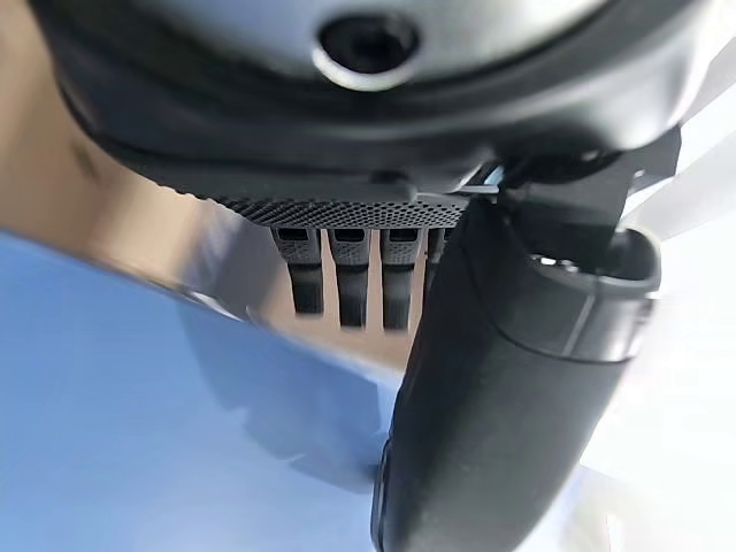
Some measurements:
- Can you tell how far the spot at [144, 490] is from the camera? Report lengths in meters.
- ~0.126 meters.
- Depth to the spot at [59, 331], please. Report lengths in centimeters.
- ~12.3 centimeters.
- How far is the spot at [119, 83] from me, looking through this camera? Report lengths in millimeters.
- ~44 millimeters.
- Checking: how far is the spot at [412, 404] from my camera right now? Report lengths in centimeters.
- ~7.5 centimeters.
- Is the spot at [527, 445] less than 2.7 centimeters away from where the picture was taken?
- No.
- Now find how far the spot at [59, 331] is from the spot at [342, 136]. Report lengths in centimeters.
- ~13.8 centimeters.
